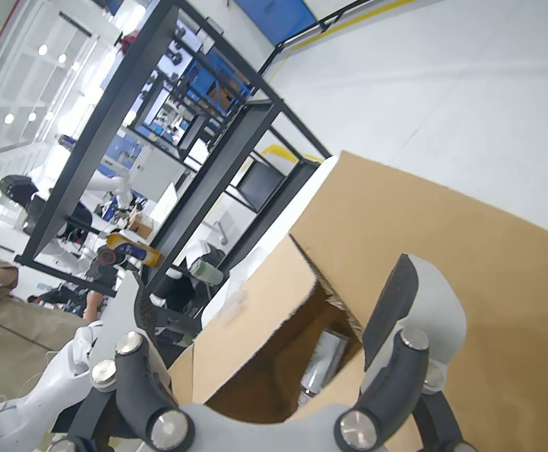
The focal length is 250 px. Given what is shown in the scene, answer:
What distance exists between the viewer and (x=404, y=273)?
89mm

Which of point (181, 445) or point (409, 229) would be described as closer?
point (181, 445)

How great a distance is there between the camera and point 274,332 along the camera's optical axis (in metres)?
0.25

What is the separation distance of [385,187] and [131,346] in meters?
0.22

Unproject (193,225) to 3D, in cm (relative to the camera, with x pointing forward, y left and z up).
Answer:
(78.4, 24.6, -0.3)

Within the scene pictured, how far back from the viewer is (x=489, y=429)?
0.11m

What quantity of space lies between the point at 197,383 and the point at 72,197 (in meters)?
0.77

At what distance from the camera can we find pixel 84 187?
2.961 ft

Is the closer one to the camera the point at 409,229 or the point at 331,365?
the point at 409,229

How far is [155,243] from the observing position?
1045 mm

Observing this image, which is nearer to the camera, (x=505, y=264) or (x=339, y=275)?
(x=505, y=264)

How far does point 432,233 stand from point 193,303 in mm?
1466

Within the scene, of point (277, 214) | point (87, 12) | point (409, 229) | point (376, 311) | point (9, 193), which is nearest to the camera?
point (376, 311)

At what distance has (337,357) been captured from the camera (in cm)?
34.0

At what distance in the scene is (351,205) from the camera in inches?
10.03

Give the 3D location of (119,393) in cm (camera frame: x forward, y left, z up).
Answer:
(6.3, 4.1, -4.4)

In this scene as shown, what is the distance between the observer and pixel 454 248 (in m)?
0.16

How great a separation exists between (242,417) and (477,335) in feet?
1.04

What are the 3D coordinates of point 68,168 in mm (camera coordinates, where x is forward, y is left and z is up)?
(636, 515, 143)

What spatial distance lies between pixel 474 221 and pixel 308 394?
1.006ft

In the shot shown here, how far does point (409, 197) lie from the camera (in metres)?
0.20

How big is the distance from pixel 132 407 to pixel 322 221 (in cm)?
24.6

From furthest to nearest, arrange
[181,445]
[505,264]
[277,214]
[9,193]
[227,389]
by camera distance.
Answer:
[9,193], [277,214], [227,389], [505,264], [181,445]
